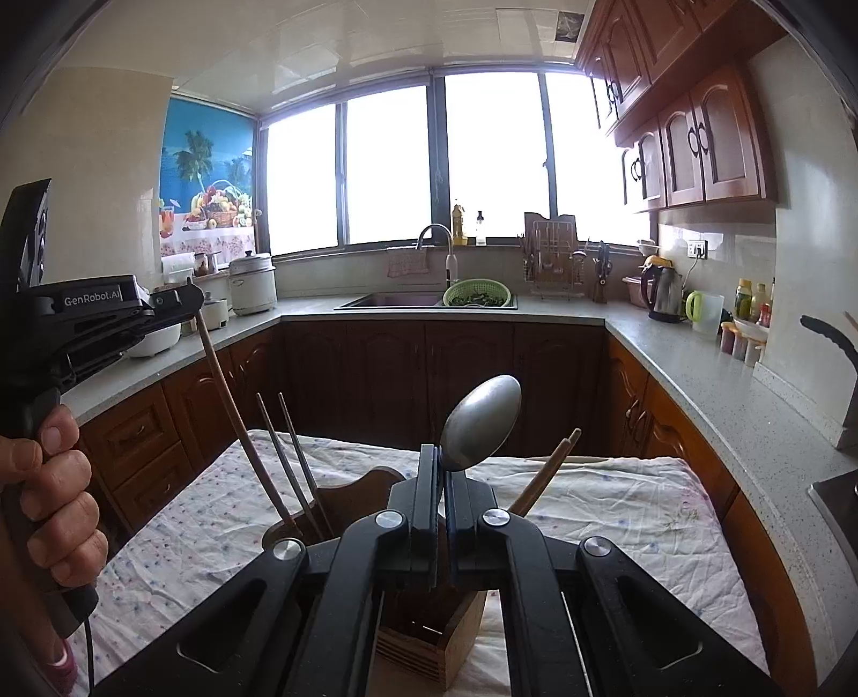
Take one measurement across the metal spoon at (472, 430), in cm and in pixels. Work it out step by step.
Physical size: about 3.8 cm
Opposite edges: (440, 463), (519, 385)
Size in pixels = sqrt((519 - 440)^2 + (463 - 385)^2) = 111 px
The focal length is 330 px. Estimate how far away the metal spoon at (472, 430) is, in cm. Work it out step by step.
Distance = focal length * physical size / size in pixels = 330 * 3.8 / 111 = 11.3 cm
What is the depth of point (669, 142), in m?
0.791
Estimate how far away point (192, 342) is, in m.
1.076
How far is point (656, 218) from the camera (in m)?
1.517
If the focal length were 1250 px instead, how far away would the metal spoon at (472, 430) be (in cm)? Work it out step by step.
Distance = focal length * physical size / size in pixels = 1250 * 3.8 / 111 = 42.8 cm
